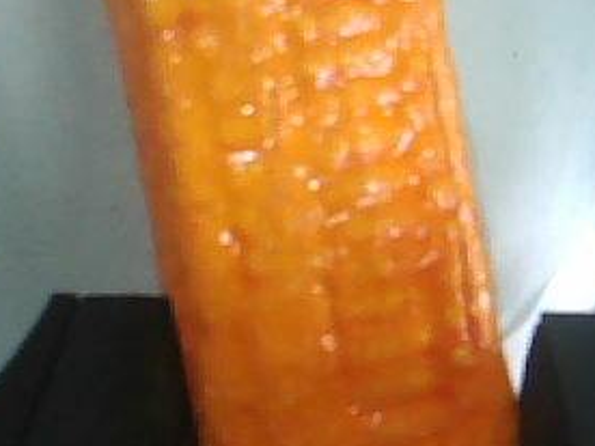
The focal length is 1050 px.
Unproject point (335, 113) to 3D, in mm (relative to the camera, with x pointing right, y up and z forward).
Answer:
(4, 11, 102)

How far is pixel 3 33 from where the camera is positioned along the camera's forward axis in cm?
14.0

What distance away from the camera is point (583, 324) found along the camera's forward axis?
0.108 m

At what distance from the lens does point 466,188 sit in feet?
0.349

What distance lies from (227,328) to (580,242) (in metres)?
0.066

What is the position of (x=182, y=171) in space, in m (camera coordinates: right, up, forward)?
(-0.011, 0.005, 0.103)

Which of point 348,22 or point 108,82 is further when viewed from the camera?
point 108,82

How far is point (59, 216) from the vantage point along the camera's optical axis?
14.2 centimetres

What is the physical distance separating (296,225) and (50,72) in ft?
0.179

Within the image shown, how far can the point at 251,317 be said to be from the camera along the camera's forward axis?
0.103 metres

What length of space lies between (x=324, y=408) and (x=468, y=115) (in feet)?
0.191

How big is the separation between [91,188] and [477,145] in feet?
0.175

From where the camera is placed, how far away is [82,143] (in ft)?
0.465

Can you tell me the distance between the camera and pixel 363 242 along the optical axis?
0.103m

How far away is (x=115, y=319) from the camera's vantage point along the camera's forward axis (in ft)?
0.352

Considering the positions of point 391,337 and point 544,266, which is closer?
point 391,337

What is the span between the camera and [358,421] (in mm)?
104

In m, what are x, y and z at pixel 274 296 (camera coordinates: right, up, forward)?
(-0.002, -0.007, 0.102)

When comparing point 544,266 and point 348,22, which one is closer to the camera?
point 348,22

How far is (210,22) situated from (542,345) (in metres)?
0.046
